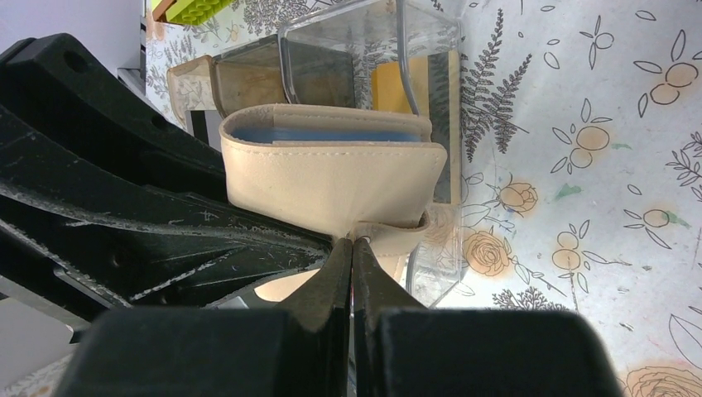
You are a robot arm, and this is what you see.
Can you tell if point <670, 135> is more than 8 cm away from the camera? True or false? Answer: true
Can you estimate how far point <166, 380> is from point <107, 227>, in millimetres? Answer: ~123 mm
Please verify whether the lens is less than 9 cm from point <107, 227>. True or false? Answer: false
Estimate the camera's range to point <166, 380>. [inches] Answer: ~1.2 in
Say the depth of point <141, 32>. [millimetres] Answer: ~526 mm
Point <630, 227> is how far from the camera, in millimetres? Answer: ~160 mm
